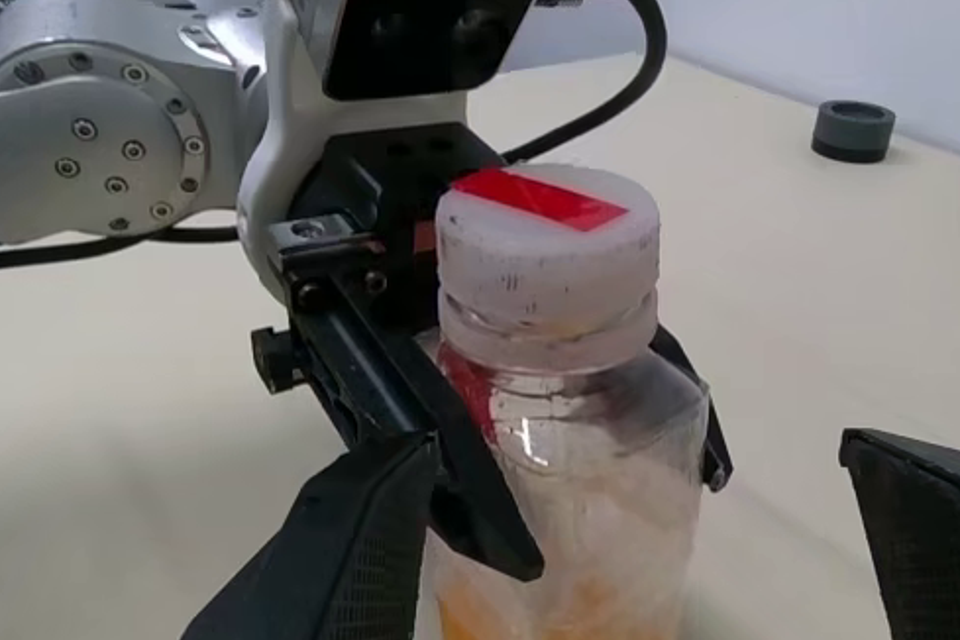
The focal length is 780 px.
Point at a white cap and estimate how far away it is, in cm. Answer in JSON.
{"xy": [548, 248], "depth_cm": 11.8}
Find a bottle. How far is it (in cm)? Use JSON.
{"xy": [593, 425], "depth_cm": 13.2}
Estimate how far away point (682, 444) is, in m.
0.14
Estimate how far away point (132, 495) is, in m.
0.30
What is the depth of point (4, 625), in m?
0.25
